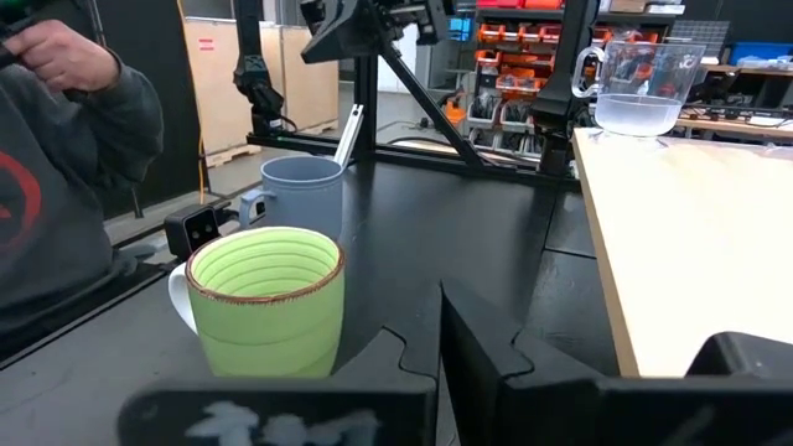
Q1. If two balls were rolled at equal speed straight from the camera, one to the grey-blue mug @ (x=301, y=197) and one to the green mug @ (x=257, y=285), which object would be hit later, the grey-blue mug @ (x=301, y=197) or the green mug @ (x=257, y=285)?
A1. the grey-blue mug

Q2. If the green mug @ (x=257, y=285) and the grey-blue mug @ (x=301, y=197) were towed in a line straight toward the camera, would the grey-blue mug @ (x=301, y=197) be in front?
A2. no

